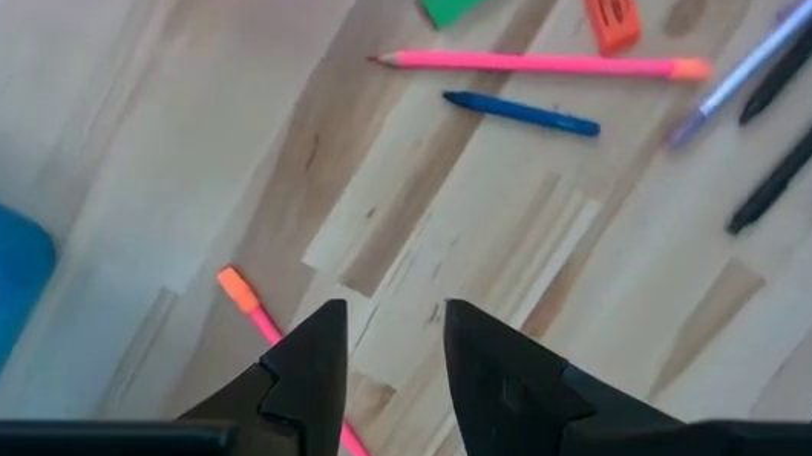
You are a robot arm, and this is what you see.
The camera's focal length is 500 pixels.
**Question:** If a right-to-left scan line sweeps across the photo, does it pass the gripper before or after the orange eraser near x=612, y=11?
**Answer:** After.

**Question:** To push the orange eraser away from the gripper, which side of it should your hand go on, left or right, as seen from the camera?
**Answer:** Left.

